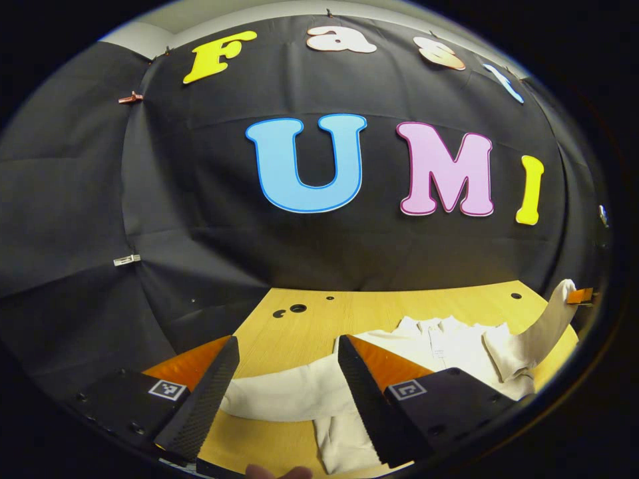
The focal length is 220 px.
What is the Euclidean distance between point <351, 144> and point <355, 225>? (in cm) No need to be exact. 25
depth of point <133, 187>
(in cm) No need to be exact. 46
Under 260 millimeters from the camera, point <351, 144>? No
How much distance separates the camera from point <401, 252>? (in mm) 615
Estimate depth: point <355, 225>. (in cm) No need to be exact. 59
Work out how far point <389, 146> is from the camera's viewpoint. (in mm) 490
